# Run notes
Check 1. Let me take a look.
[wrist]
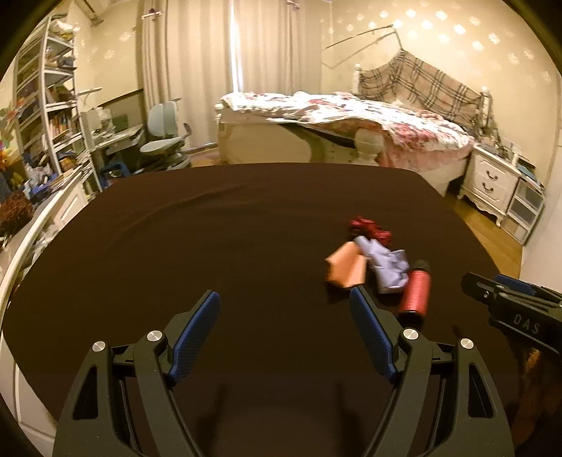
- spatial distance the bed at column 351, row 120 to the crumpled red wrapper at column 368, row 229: 491mm
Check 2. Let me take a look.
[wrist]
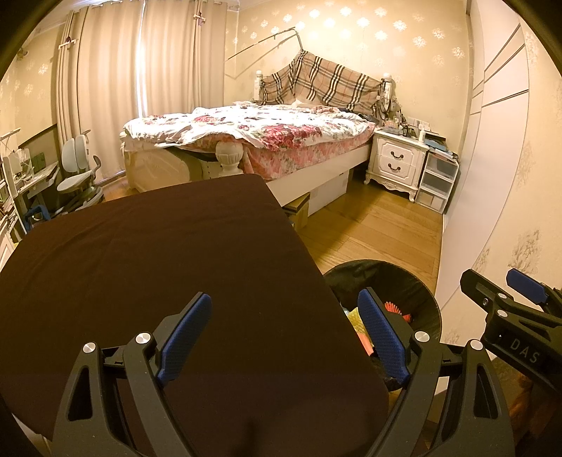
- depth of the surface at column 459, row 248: 769mm
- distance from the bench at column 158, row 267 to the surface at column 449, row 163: 2057mm
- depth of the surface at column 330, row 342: 176mm
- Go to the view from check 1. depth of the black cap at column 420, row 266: 170mm
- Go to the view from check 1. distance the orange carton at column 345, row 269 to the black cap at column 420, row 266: 75mm
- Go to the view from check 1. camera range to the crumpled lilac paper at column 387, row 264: 178mm
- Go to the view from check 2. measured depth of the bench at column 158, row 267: 243mm
